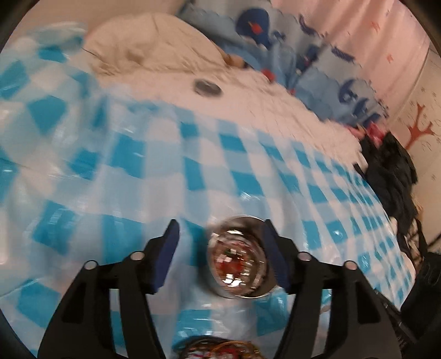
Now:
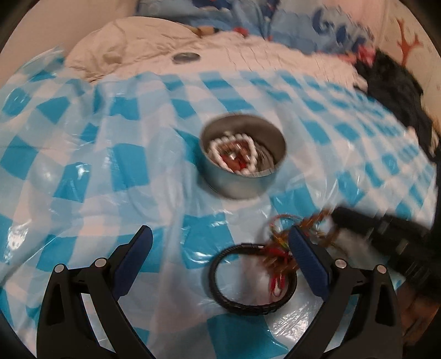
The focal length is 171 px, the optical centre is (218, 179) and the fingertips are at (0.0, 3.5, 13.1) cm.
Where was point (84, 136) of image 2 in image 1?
[75, 165]
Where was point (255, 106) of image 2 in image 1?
[263, 188]
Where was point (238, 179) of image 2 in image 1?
[228, 292]
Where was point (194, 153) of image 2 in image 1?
[195, 250]
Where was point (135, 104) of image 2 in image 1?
[142, 152]
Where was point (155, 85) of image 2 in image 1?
[170, 132]
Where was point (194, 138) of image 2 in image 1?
[199, 229]
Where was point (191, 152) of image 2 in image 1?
[193, 247]
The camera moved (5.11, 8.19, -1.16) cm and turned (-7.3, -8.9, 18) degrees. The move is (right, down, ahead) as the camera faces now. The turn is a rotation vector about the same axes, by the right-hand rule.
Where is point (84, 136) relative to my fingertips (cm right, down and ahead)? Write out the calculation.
In image 1: (75, 165)
Lens distortion: too large to triangulate
Estimated depth ≈ 19.9 cm
Right of the camera ≈ -21.1 cm
Down from the camera ≈ -6.8 cm
Offset = (right, down, depth) − fingertips = (-21.1, -6.8, 19.9) − (0.0, 3.5, 13.1) = (-21.1, -10.3, 6.8) cm
Would the fingertips close on that exact spot? no
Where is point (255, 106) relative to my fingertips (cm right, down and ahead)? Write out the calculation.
In image 1: (263, 188)
Lens distortion: too large to triangulate
Estimated depth ≈ 28.4 cm
Right of the camera ≈ 6.5 cm
Down from the camera ≈ -13.4 cm
Offset = (right, down, depth) − fingertips = (6.5, -13.4, 28.4) − (0.0, 3.5, 13.1) = (6.5, -16.9, 15.3) cm
Would the fingertips close on that exact spot? no
